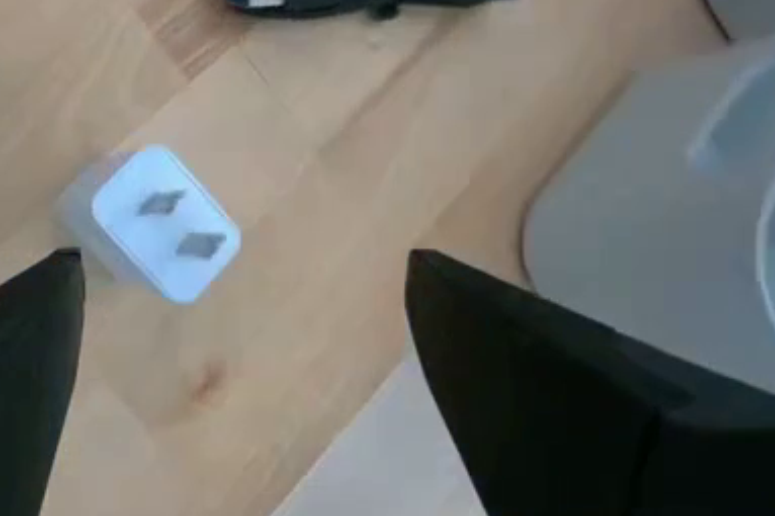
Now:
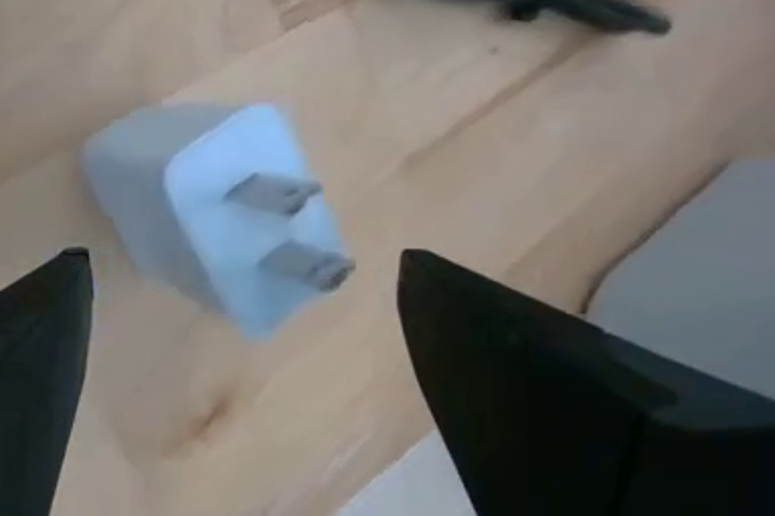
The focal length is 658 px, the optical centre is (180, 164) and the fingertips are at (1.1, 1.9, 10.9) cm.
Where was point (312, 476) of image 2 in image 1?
[306, 417]
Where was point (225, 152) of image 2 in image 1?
[132, 183]
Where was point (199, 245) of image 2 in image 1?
[128, 248]
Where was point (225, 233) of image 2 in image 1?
[146, 236]
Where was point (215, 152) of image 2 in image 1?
[125, 183]
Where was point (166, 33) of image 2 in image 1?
[99, 106]
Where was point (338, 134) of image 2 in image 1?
[255, 144]
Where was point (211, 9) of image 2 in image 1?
[128, 80]
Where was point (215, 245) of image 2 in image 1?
[141, 246]
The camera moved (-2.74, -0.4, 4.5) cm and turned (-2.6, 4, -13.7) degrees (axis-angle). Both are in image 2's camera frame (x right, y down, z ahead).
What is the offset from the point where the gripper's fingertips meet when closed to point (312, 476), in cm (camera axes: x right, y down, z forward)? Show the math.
Same point in image 1: (306, 417)
Lens distortion: small
With the camera's turn undone = (306, 417) rotated by (2.6, -4, 13.7) degrees = (199, 398)
Disparity in x = 199 − 312 = -113 px
Pixels from centre = 199 − 180 = 19 px
Depth = (focal length × move right − pixels from centre × move ahead) ÷ disparity = (658 × (-2.74) − 19 × 4.5) ÷ (-113) = (-1802.92 − 85.5) ÷ (-113) = -1888.42 ÷ (-113) = 16.7 cm
Right of the camera = (x − centre x) × depth ÷ focal length = (312 − 180) × 16.7 ÷ 658 = 3.4 cm
Down from the camera = (y − centre y) × depth ÷ focal length = (476 − 164) × 16.7 ÷ 658 = 7.9 cm
Offset = (right, down, depth) − fingertips = (3.4, 7.9, 16.7) − (1.1, 1.9, 10.9) = (2.3, 6.0, 5.8) cm
Would closing now pinch that exact spot? no
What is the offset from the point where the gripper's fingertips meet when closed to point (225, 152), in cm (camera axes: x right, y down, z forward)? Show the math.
Same point in image 1: (132, 183)
Lens distortion: small
With the camera's turn undone = (132, 183) rotated by (2.6, -4, 13.7) degrees = (86, 136)
Disparity in x = 86 − 225 = -139 px
Pixels from centre = 86 − 180 = -94 px
Depth = (focal length × move right − pixels from centre × move ahead) ÷ disparity = (658 × (-2.74) − (-94) × 4.5) ÷ (-139) = (-1802.92 − (-423)) ÷ (-139) = -1379.92 ÷ (-139) = 9.9 cm
Right of the camera = (x − centre x) × depth ÷ focal length = (225 − 180) × 9.9 ÷ 658 = 0.7 cm
Down from the camera = (y − centre y) × depth ÷ focal length = (152 − 164) × 9.9 ÷ 658 = -0.2 cm
Offset = (right, down, depth) − fingertips = (0.7, -0.2, 9.9) − (1.1, 1.9, 10.9) = (-0.4, -2.1, -1.0) cm
Would closing now pinch that exact spot? no
